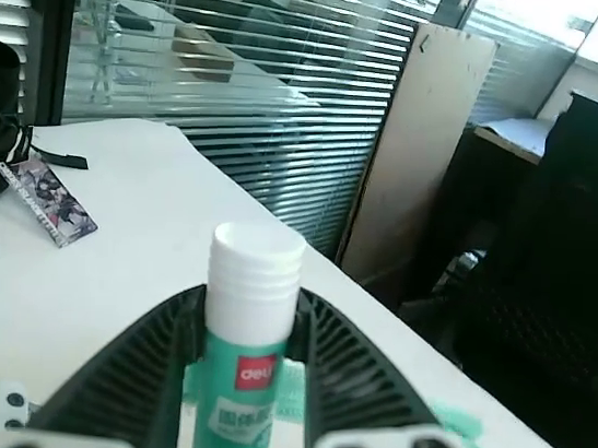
camera to the small printed card distance pls
Give it in cm.
Answer:
About 47.8 cm.
How far apart are the small printed card at x=47, y=200 and the glue stick at x=249, y=320 in real space, point to point (cm)?
Answer:
About 41.4 cm.
longest dimension the small printed card
Give it in cm.
Answer:
About 9.2 cm.
